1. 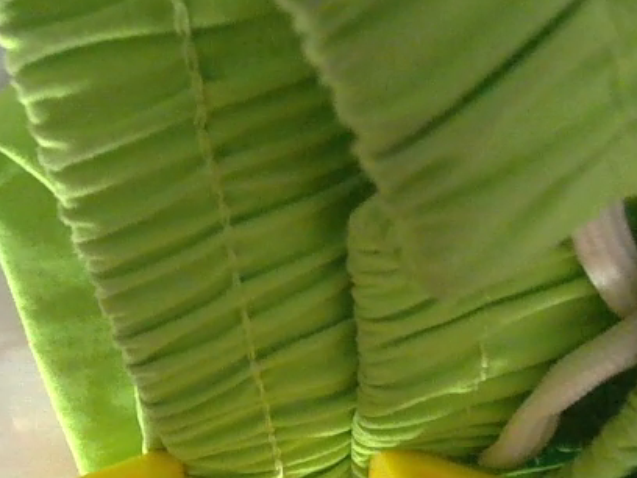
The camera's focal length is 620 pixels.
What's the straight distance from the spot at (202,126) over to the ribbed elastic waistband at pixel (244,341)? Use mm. 27
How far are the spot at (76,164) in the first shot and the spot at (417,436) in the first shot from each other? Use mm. 53
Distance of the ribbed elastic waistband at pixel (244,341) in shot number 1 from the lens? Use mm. 75
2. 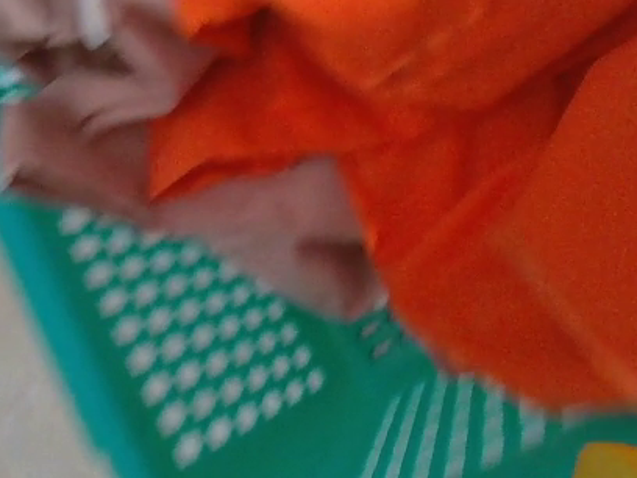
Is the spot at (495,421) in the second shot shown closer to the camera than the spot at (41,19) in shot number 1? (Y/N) N.
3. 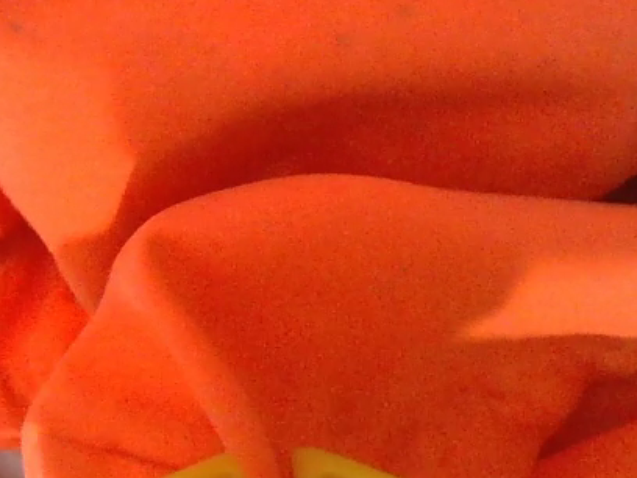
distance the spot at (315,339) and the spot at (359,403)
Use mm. 15
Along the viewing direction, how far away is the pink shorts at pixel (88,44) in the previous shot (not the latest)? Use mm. 181
